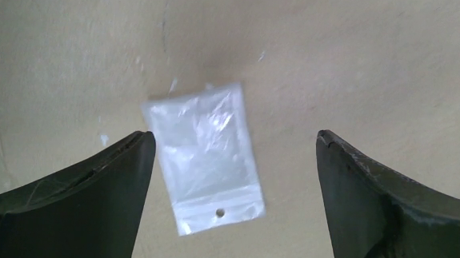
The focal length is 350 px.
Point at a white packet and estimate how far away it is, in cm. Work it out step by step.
Location: (196, 123)
Endpoints: (162, 169), (250, 150)
Span in pixels = sqrt((250 - 162)^2 + (169 - 150)^2) = 90 px
True span: about 5.7 cm
Depth = focal length * true span / span in pixels = 350 * 5.7 / 90 = 22.2 cm
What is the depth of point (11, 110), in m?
0.20
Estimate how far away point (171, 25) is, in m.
0.20
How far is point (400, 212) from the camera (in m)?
0.07
